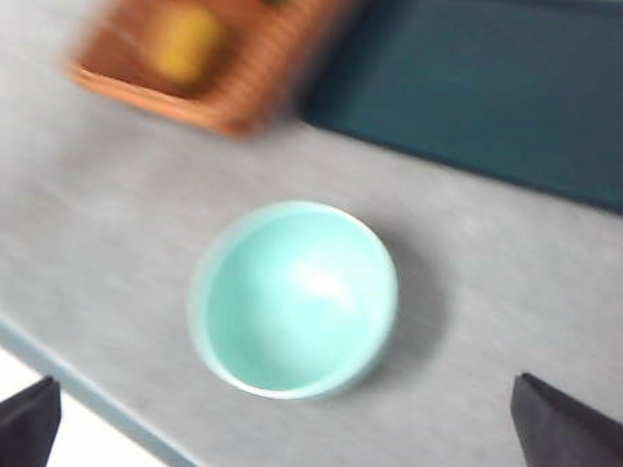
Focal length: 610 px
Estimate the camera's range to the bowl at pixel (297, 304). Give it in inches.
15.7 in

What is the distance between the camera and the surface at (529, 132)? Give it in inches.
16.3 in

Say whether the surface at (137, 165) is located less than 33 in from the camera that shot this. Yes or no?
yes

